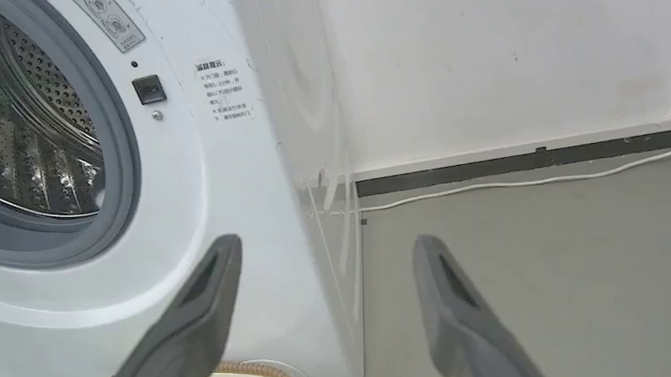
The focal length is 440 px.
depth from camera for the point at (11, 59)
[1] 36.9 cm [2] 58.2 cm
2
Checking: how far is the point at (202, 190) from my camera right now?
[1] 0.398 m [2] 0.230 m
1
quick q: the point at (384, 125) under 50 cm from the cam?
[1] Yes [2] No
2
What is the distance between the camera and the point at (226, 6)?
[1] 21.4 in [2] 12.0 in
2
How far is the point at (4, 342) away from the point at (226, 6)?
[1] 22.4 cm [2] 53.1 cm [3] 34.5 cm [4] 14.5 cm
2
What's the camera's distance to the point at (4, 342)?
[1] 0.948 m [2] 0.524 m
2
